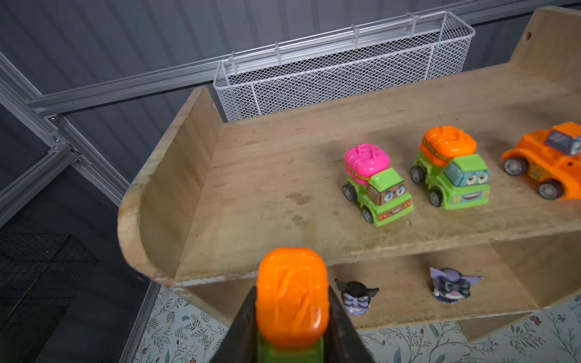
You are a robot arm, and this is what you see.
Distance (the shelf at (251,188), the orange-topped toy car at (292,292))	13.0 cm
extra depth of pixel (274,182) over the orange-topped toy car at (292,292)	12.2 cm
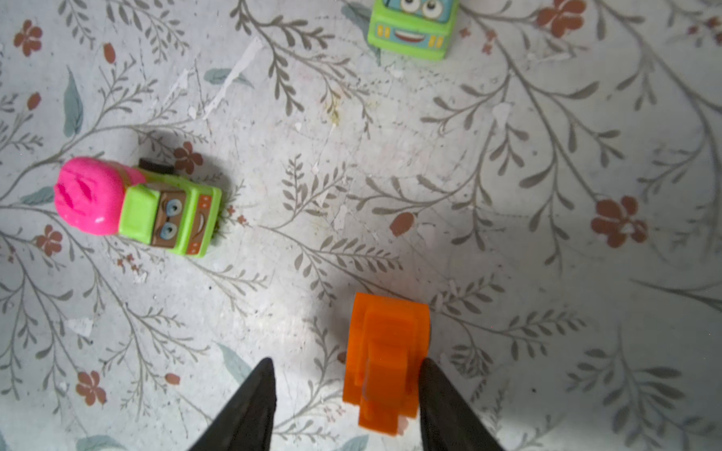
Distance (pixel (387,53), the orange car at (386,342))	10.4 cm
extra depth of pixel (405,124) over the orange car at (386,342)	2.1 cm
